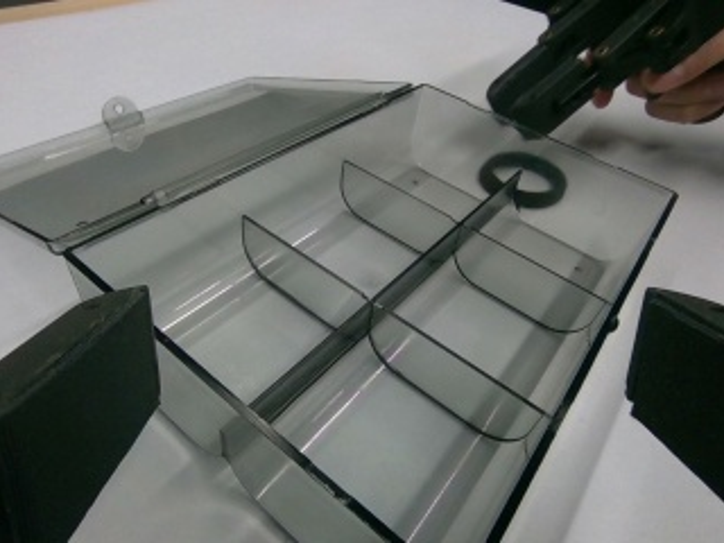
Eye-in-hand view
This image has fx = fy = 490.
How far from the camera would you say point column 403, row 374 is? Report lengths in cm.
about 17.0 centimetres
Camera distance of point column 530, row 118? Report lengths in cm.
about 24.8 centimetres
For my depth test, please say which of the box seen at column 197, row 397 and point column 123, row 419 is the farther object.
the box seen at column 197, row 397
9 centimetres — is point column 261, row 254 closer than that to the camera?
no
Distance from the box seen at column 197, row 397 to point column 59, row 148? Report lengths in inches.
about 7.5 inches
